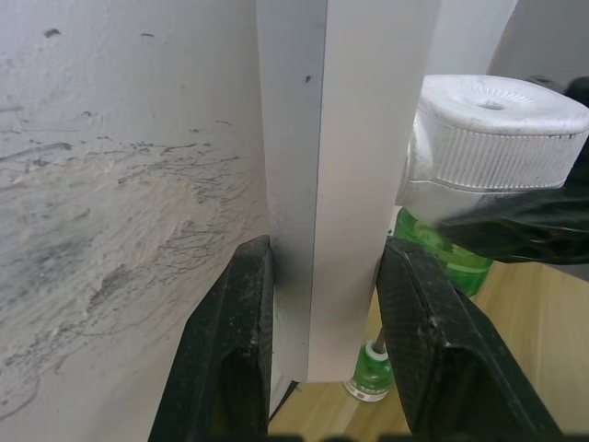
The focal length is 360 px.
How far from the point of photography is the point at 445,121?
0.099 m

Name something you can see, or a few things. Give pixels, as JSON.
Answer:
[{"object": "green liquid bottle", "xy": [444, 260]}]

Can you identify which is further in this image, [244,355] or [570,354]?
[570,354]

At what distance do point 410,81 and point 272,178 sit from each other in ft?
0.107

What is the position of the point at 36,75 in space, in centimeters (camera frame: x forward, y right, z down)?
(7.9, -5.7, -3.2)

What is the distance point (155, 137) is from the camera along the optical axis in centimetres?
11.1

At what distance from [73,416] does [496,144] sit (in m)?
0.166

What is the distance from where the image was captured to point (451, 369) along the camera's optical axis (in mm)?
61

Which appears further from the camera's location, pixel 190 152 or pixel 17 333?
pixel 190 152

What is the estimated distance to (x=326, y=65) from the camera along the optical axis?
6.3 centimetres

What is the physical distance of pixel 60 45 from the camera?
0.081m

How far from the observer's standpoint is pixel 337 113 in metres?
0.067

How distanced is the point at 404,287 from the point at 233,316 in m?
0.035

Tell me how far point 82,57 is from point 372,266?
0.085m

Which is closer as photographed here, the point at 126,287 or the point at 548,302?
the point at 126,287

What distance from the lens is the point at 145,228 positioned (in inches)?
4.84

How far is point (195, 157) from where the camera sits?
0.129m

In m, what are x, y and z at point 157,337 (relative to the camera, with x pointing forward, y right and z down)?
(0.152, -0.058, 0.049)
